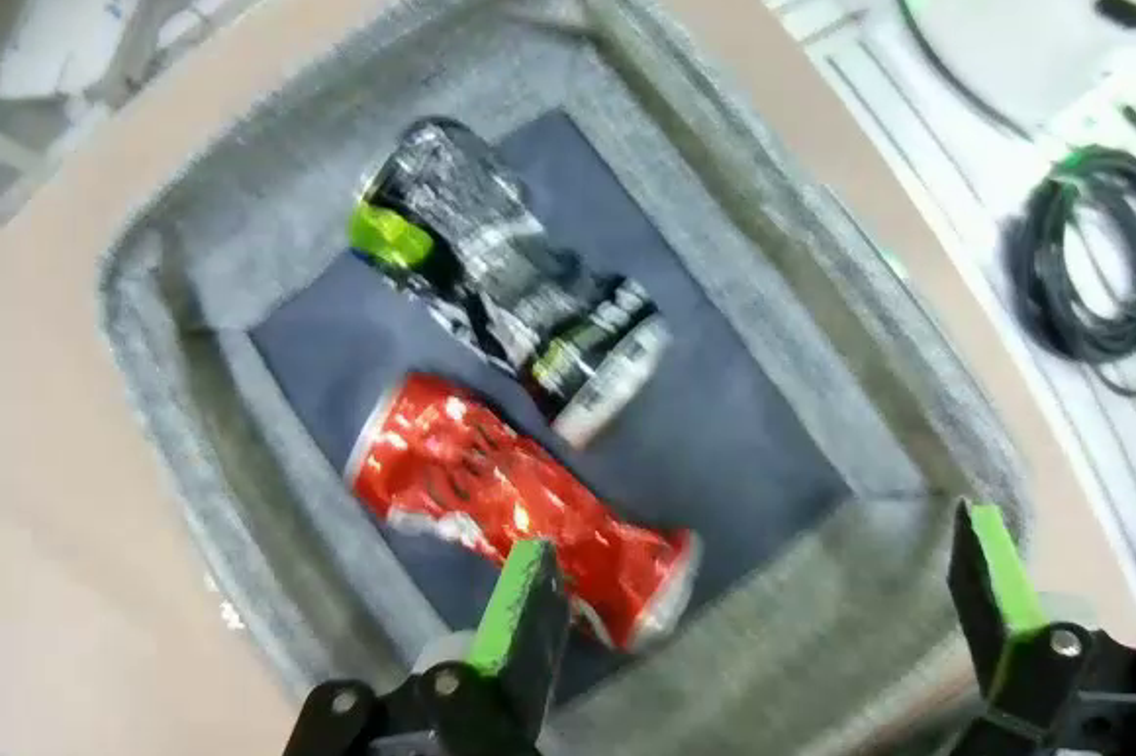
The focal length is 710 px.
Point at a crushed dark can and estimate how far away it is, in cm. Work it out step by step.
Pixel: (445, 224)
Opposite edges: (455, 336), (545, 235)
Span in pixels = √((545 − 455)² + (336 − 235)²) = 135 px
Real span ≈ 4.9 cm
Depth = focal length × real span ÷ span in pixels = 710 × 4.9 ÷ 135 = 25.8 cm
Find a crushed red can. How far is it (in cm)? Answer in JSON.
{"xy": [441, 467], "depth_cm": 23.1}
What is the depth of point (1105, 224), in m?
0.42
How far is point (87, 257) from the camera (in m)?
0.28
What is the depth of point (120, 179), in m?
0.29
